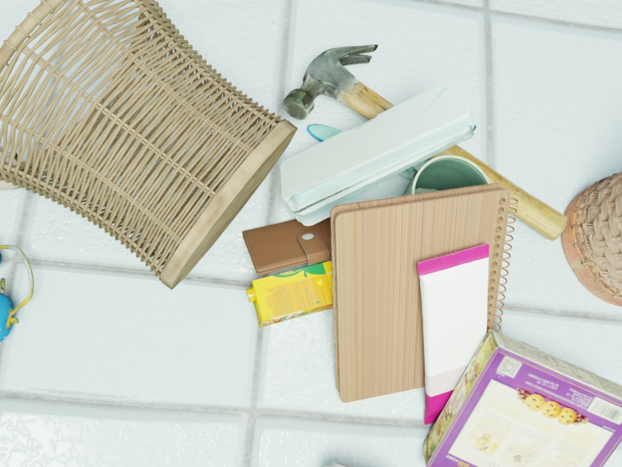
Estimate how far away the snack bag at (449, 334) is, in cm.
56.4
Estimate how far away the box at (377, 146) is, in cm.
58.7
